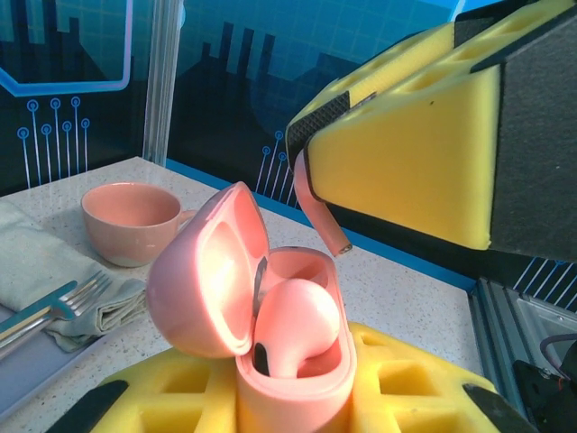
Input: Camera distance of the spot at pixel 142,132?
Options: 755 mm | 1307 mm | 436 mm | 2262 mm
Output: 755 mm
Input: Straight-line distance, the salmon-pink charging case @ 288,383 to the spot at pixel 112,207?
Options: 1022 mm | 474 mm | 220 mm | 102 mm
Output: 474 mm
Input: How much deeper does the spot at pixel 142,171 sit in the image than the salmon-pink charging case @ 288,383?
Options: 375 mm | 639 mm | 1088 mm | 1853 mm
Output: 639 mm
Input: For this image, determine the depth of the spot at pixel 162,235.
Options: 633 mm | 425 mm | 286 mm
Output: 425 mm
